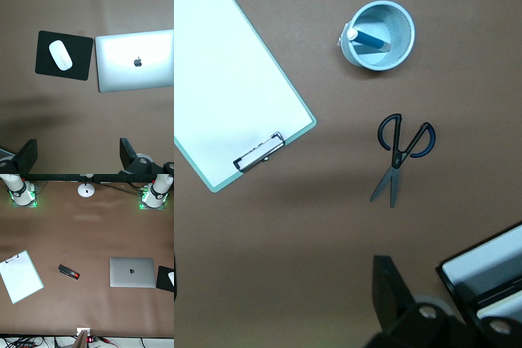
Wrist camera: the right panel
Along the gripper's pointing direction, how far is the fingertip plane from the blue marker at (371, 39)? 12.9 inches along the approach axis.
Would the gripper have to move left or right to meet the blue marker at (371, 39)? Right!
